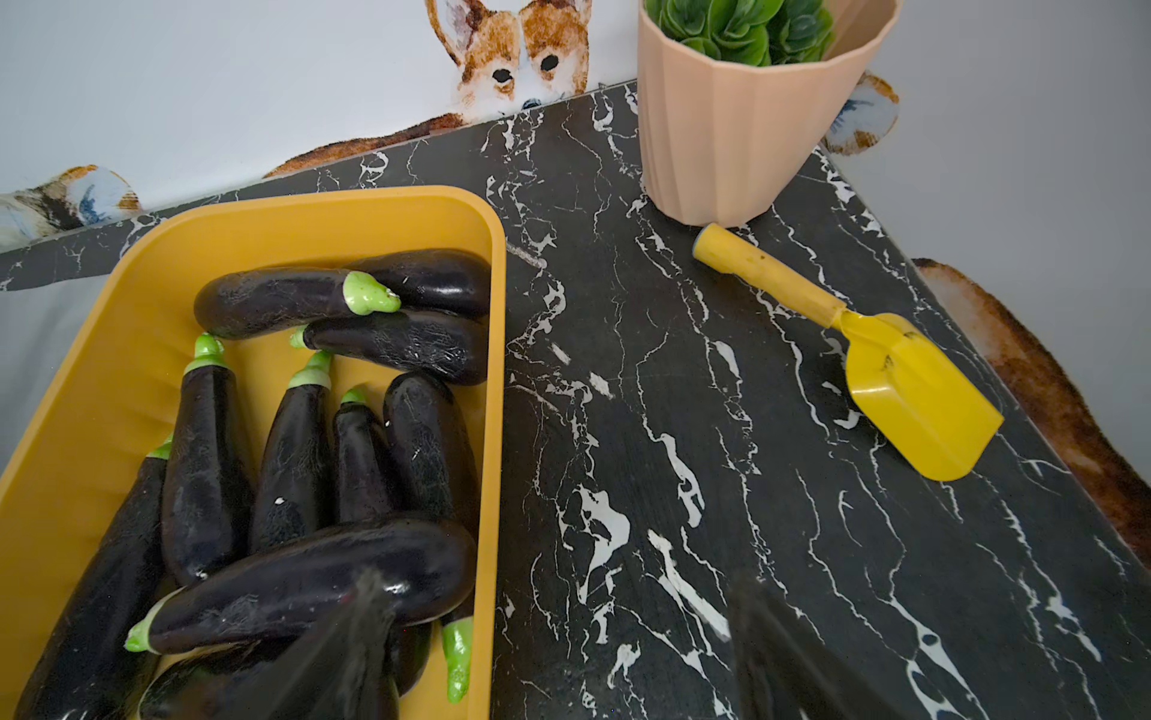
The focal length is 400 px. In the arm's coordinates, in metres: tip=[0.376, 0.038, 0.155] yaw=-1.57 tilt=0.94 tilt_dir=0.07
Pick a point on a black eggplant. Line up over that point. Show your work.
Black eggplant: at (293, 491)
Going straight down, the gripper lands at: (585, 590)
Gap right in the image ≈ -0.155 m
Gap up in the image ≈ 0.043 m
Image right, in the arm's axes = (cos(yaw), sin(yaw)) = (cos(-1.57), sin(-1.57)) = (0.001, -1.000)
Image up, in the arm's axes = (-sin(yaw), cos(yaw)) = (1.000, 0.001)
Move = gap right × image right + gap up × image up = -0.155 × (0.001, -1.000) + 0.043 × (1.000, 0.001) = (0.043, 0.155) m
Goal = tip + move = (0.376, 0.038) + (0.043, 0.155) = (0.419, 0.193) m
Length of the move = √(0.043² + 0.155²) = 0.161 m
Lined up already (within 0.02 m)? 0.161 ≥ 0.02, so no
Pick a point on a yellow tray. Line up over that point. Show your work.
Yellow tray: at (105, 413)
Going straight down, the gripper lands at: (585, 590)
Gap right in the image ≈ -0.282 m
Gap up in the image ≈ 0.085 m
Image right, in the arm's axes = (cos(yaw), sin(yaw)) = (cos(-1.57), sin(-1.57)) = (0.001, -1.000)
Image up, in the arm's axes = (-sin(yaw), cos(yaw)) = (1.000, 0.001)
Move = gap right × image right + gap up × image up = -0.282 × (0.001, -1.000) + 0.085 × (1.000, 0.001) = (0.085, 0.282) m
Goal = tip + move = (0.376, 0.038) + (0.085, 0.282) = (0.461, 0.320) m
Length of the move = √(0.085² + 0.282²) = 0.295 m
Lined up already (within 0.02 m)? 0.295 ≥ 0.02, so no
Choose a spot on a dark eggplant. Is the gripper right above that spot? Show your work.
Dark eggplant: at (205, 518)
Going straight down, the gripper lands at: (585, 590)
Gap right in the image ≈ -0.202 m
Gap up in the image ≈ 0.030 m
Image right, in the arm's axes = (cos(yaw), sin(yaw)) = (cos(-1.57), sin(-1.57)) = (0.001, -1.000)
Image up, in the arm's axes = (-sin(yaw), cos(yaw)) = (1.000, 0.001)
Move = gap right × image right + gap up × image up = -0.202 × (0.001, -1.000) + 0.030 × (1.000, 0.001) = (0.030, 0.202) m
Goal = tip + move = (0.376, 0.038) + (0.030, 0.202) = (0.406, 0.240) m
Length of the move = √(0.030² + 0.202²) = 0.204 m
Lined up (within 0.02 m)? 0.204 ≥ 0.02, so no
